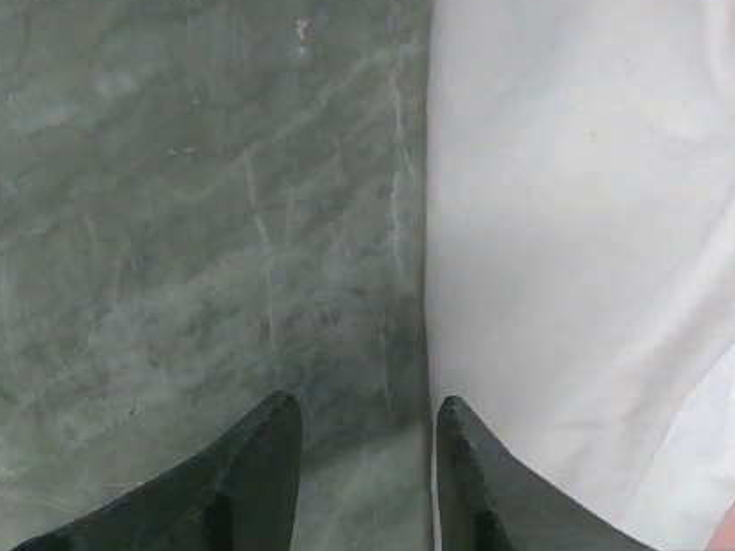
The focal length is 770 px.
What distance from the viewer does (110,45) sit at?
14.2 cm

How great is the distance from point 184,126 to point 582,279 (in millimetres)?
91

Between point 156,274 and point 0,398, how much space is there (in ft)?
0.124

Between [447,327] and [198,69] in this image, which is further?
[447,327]

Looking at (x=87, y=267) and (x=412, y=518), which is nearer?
(x=87, y=267)

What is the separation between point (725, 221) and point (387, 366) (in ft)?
0.281

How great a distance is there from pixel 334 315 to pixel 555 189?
0.055m

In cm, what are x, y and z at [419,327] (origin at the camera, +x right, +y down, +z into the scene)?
(1.2, 1.2, 17.1)

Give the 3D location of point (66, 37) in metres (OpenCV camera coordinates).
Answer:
(-0.054, -0.042, 0.140)

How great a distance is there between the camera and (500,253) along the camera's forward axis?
16.4 centimetres

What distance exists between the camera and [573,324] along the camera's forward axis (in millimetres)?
171

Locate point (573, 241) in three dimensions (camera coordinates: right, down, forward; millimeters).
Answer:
(46, -7, 167)

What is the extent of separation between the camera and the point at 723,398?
19.4 cm

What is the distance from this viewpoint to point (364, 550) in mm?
178

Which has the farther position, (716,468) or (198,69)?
(716,468)

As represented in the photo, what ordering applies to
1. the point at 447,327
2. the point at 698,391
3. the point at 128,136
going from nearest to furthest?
1. the point at 128,136
2. the point at 447,327
3. the point at 698,391

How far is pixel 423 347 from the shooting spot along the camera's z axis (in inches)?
6.78

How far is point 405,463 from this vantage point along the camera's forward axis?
177 mm

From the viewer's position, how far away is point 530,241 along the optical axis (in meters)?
0.165

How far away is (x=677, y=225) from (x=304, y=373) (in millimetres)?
91

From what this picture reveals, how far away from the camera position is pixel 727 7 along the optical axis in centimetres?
16.5

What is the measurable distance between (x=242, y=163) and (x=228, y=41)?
23 millimetres

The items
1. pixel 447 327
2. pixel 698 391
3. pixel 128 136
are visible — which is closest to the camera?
pixel 128 136
